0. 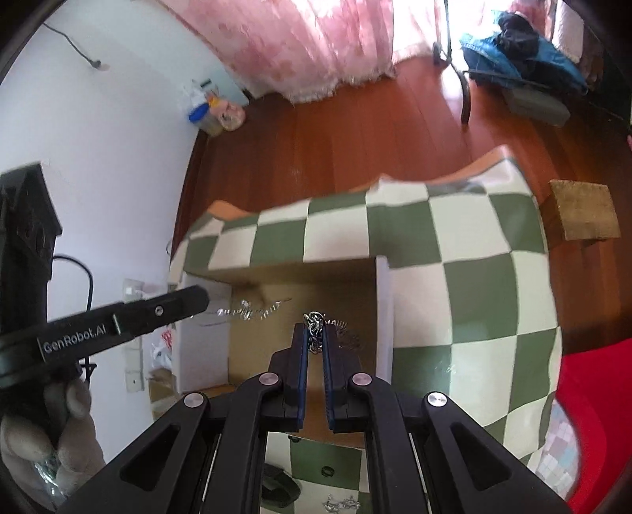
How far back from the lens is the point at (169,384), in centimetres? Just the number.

67.1

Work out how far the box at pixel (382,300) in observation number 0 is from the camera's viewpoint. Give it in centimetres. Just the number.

13.3

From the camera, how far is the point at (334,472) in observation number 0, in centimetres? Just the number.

18.1

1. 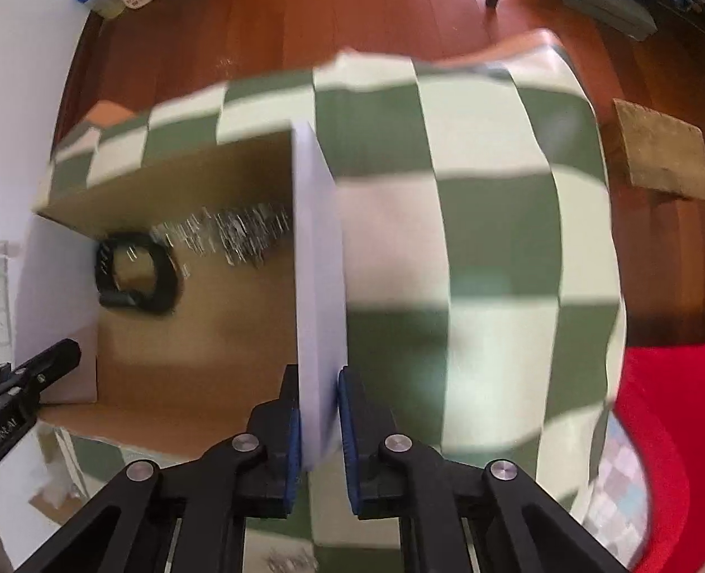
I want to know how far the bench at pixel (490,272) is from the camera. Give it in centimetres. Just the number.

17.1

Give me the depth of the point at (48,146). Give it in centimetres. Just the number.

65.7

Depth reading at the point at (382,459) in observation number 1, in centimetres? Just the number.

7.7

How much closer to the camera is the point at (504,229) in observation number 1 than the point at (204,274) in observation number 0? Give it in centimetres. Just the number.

4.0

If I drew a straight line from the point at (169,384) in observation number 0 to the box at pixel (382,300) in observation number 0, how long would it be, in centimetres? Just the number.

85.4

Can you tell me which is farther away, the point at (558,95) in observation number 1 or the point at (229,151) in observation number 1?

point at (558,95) in observation number 1

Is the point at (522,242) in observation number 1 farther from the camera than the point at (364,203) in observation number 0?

No.

